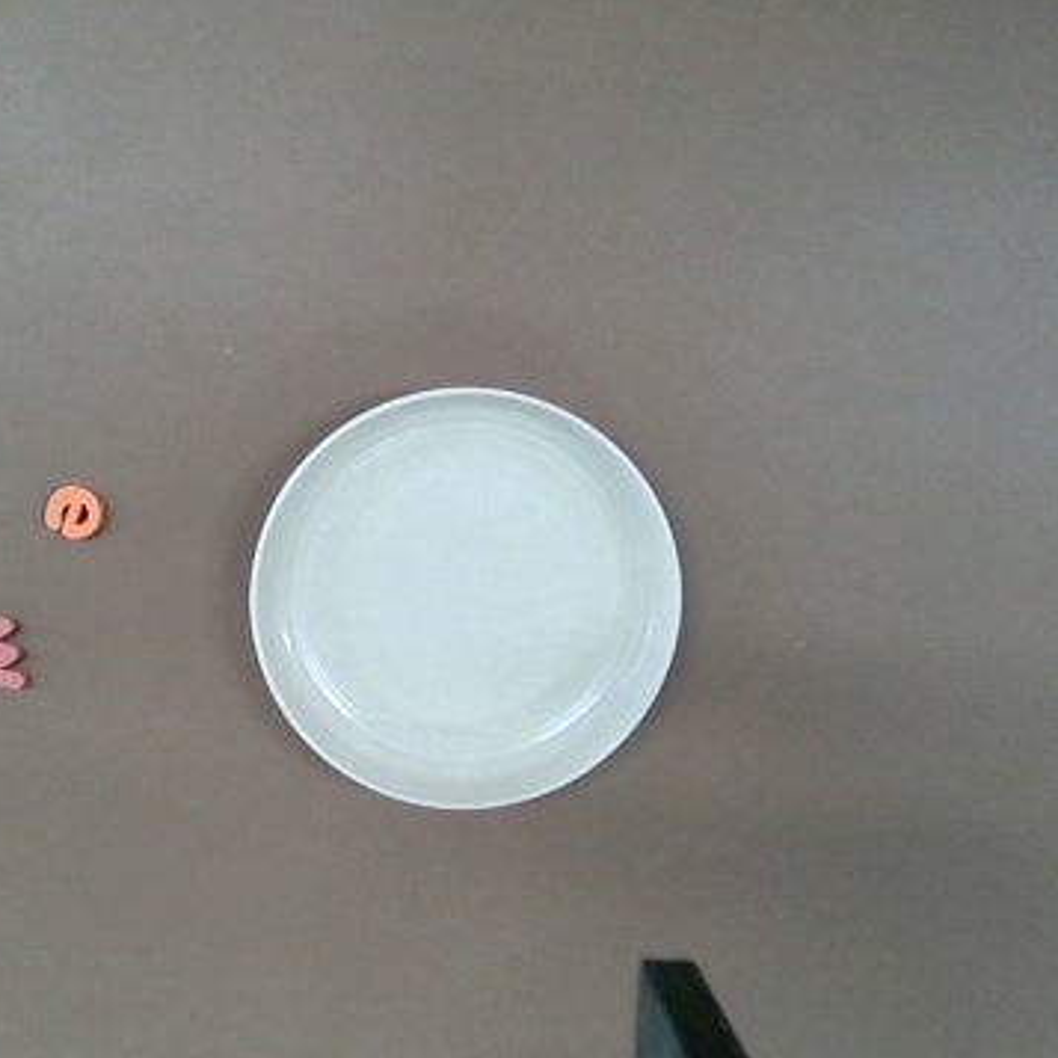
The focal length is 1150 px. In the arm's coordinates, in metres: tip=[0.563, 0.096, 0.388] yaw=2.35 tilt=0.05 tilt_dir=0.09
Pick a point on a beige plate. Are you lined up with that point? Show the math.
Beige plate: at (466, 597)
Going straight down, the gripper lands at: (382, 568)
Error right in the picture ≈ 0.040 m
Error up in the picture ≈ -0.015 m
Picture right, in the arm's axes = (cos(yaw), sin(yaw)) = (cos(2.35), sin(2.35)) = (-0.703, 0.711)
Picture up, in the arm's axes = (-sin(yaw), cos(yaw)) = (-0.711, -0.703)
Move = error right × picture right + error up × picture up = 0.040 × (-0.703, 0.711) + (-0.015) × (-0.711, -0.703) = (-0.017, 0.039) m
Goal = tip + move = (0.563, 0.096) + (-0.017, 0.039) = (0.546, 0.135) m
Distance to move = √((-0.017)² + 0.039²) = 0.043 m
Lined up (within 0.02 m)? 0.043 ≥ 0.02, so no
